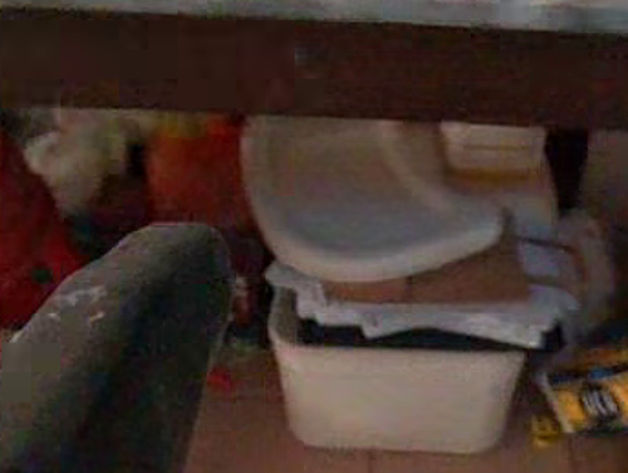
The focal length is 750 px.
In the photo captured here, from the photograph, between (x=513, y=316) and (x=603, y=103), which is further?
(x=513, y=316)

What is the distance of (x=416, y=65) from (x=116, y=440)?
0.40m

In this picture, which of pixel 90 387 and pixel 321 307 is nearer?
pixel 90 387

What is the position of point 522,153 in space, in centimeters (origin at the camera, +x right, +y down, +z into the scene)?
(29.2, -11.5, 101.2)

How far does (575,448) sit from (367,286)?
0.38 metres

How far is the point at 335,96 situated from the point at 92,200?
0.70 metres

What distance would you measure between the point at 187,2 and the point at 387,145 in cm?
67.8

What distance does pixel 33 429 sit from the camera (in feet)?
0.21

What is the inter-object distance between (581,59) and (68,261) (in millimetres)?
637

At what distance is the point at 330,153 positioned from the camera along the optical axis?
3.492ft

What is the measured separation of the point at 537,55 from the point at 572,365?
60.0cm

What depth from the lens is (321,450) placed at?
3.274 ft

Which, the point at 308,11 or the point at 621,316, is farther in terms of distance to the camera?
the point at 621,316

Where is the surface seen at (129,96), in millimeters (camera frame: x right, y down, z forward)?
(-113, -87, 483)

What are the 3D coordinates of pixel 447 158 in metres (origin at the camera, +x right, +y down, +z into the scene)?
(0.191, -0.109, 1.041)

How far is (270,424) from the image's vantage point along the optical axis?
1034mm

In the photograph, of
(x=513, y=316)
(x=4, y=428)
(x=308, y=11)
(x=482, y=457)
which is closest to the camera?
(x=4, y=428)

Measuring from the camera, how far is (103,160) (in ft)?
3.58

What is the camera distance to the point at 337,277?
0.88 metres

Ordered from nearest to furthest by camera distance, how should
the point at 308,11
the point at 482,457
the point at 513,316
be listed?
the point at 308,11
the point at 513,316
the point at 482,457

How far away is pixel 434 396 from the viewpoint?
90.2 centimetres

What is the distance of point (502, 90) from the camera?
0.46 metres

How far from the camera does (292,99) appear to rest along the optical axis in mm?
473
